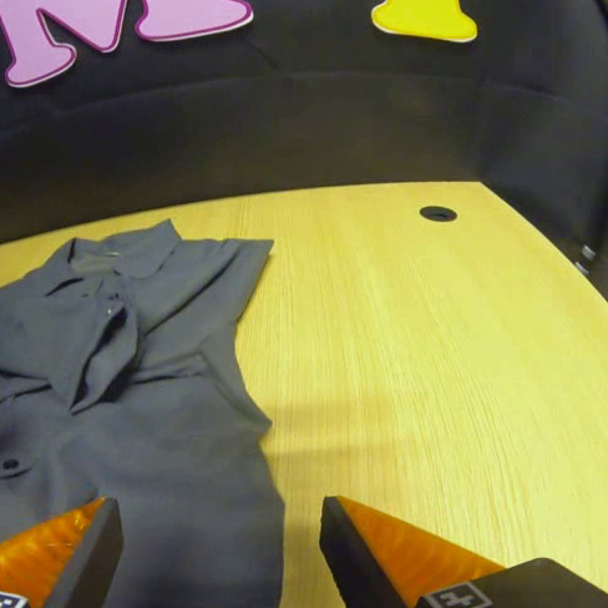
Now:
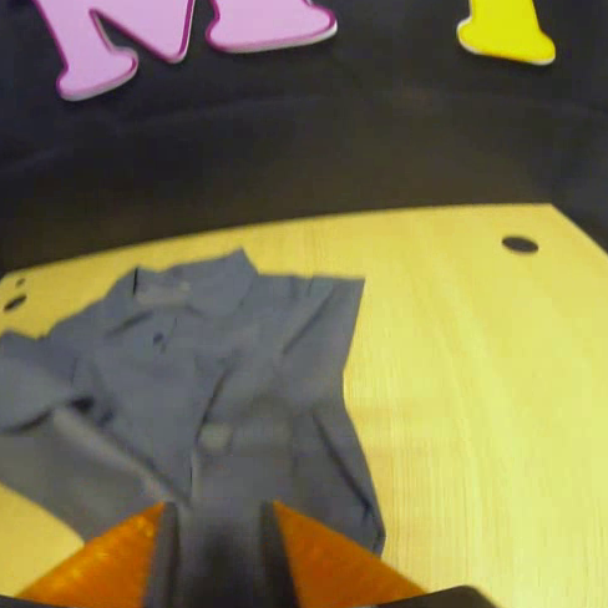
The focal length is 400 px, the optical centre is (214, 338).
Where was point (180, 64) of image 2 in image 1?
[112, 54]
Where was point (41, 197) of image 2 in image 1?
out of view
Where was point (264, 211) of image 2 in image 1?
[194, 189]
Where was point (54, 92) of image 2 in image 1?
[3, 82]
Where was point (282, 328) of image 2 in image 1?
[187, 282]
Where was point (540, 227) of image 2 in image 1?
[462, 199]
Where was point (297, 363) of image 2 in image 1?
[196, 314]
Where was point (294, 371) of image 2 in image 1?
[193, 322]
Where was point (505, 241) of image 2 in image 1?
[422, 210]
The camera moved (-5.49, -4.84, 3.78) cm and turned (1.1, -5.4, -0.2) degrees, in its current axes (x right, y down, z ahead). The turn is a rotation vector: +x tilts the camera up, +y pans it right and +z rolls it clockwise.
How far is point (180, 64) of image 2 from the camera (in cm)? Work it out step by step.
In image 1: (112, 54)
Lens distortion: too large to triangulate
Depth ≈ 38.3 cm
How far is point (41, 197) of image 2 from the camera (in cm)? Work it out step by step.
In image 1: out of view, so can't triangulate
Depth ≈ 58.6 cm
